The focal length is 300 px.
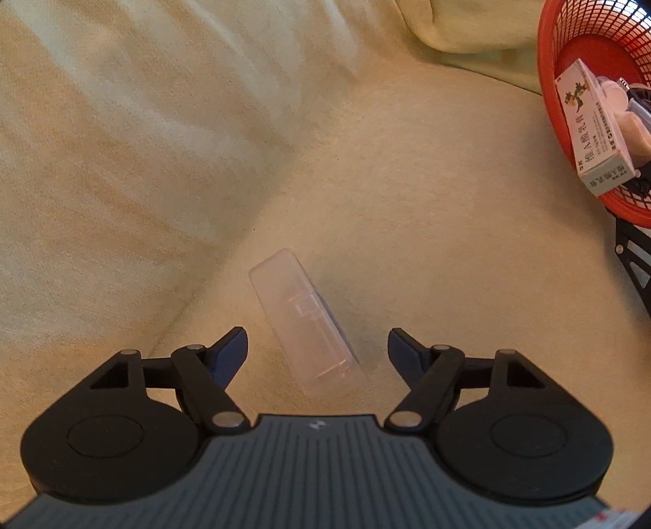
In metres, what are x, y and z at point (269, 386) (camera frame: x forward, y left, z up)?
(0.210, 0.039, -0.090)

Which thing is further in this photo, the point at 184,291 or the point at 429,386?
the point at 184,291

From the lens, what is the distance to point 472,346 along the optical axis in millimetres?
188

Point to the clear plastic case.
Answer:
(306,326)

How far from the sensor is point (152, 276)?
0.632 feet

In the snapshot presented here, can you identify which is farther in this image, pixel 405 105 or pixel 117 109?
pixel 405 105

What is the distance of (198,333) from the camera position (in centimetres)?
23.8

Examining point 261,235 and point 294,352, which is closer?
point 294,352

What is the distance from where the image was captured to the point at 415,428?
5.8cm

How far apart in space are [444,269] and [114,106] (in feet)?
0.81

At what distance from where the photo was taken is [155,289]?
0.20m

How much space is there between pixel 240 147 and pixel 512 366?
0.23 metres

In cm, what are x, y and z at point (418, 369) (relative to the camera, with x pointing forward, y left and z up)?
(10.6, -3.7, -4.0)

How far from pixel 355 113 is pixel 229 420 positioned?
12.97 inches

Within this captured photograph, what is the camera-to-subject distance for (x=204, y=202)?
21.1cm

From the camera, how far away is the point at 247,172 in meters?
0.24

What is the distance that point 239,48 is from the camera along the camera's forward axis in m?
0.17

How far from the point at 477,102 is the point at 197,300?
0.38m
